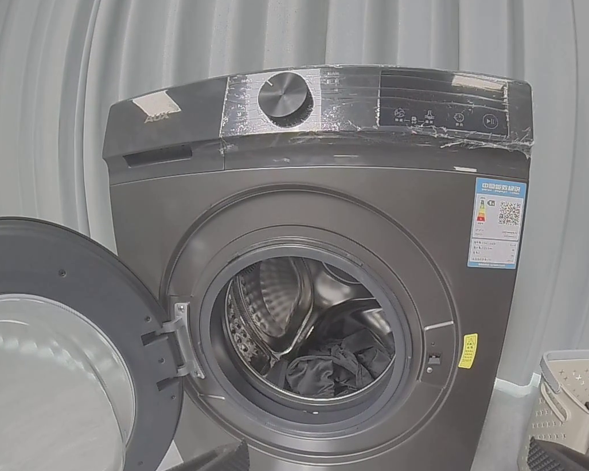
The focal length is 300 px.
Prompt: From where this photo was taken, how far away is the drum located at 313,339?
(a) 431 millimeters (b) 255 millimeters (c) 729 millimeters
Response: c

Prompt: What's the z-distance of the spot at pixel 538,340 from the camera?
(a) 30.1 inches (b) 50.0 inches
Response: a

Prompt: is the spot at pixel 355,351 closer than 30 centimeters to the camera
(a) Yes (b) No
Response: b

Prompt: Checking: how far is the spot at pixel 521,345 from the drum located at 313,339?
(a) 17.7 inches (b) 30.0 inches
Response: b

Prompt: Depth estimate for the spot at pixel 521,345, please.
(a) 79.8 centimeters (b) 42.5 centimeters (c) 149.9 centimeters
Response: a

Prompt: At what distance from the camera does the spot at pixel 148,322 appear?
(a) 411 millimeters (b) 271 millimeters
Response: a

